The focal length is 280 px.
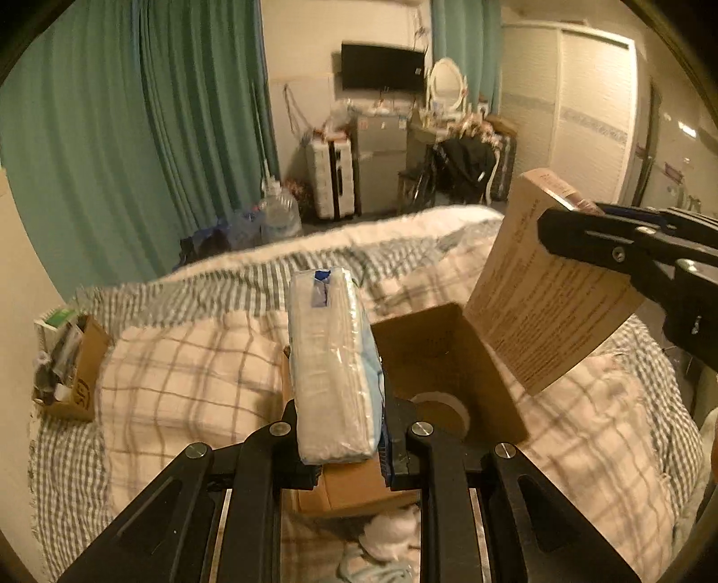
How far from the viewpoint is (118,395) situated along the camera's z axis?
0.889ft

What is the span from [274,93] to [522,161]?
2313mm

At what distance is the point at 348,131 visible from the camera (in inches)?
67.92

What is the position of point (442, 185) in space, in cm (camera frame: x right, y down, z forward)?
(51.3, -66.0, 134.1)

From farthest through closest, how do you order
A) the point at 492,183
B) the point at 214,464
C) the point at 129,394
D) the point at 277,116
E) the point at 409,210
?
the point at 492,183 > the point at 277,116 > the point at 409,210 > the point at 129,394 > the point at 214,464

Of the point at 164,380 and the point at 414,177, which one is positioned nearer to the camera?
the point at 164,380

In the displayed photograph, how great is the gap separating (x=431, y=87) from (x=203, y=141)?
76.13 inches

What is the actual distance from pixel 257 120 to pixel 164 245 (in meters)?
1.190

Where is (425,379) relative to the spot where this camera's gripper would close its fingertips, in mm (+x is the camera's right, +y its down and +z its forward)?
(105, 64, 227)

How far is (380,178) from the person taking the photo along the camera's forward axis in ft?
6.236

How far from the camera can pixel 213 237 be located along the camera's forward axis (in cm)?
193.8

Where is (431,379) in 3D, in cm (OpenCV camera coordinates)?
(11.4, 9.9, 35.6)

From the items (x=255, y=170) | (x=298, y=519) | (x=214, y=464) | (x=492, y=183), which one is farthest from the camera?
(x=492, y=183)

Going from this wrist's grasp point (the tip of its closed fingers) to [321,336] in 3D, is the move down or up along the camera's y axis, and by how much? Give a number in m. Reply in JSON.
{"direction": "up", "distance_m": 0.027}

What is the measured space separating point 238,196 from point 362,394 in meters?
2.351

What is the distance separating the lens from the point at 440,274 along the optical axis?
0.437 metres

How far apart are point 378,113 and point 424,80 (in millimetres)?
717

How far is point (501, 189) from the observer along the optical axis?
2252 mm

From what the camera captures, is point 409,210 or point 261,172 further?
point 261,172

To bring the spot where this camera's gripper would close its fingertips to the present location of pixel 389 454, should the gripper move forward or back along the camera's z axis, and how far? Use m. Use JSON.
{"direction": "back", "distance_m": 0.059}

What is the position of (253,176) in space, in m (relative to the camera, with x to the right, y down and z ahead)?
(-0.776, -1.068, 1.988)

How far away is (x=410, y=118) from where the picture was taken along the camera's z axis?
1.927 metres

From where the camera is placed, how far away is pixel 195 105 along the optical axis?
142.1 centimetres

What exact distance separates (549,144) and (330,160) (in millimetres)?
1985

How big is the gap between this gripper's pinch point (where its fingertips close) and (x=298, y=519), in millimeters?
200

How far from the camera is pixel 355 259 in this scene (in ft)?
1.837
